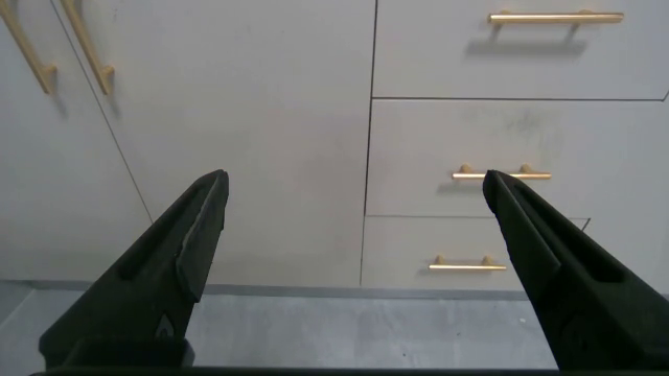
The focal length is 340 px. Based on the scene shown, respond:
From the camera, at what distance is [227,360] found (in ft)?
2.33

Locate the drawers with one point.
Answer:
[513,157]

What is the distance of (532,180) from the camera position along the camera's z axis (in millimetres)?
524
